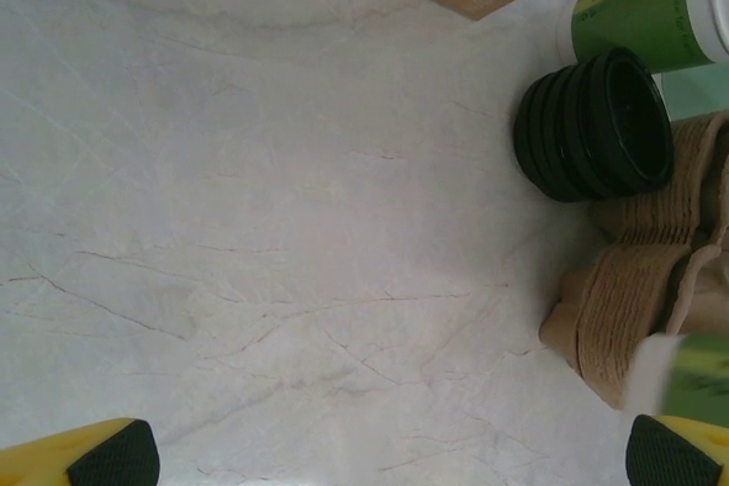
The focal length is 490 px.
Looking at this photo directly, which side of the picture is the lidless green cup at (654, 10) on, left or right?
right

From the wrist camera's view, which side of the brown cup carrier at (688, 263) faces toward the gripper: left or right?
left

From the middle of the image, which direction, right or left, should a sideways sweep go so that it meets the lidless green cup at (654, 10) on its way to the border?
right

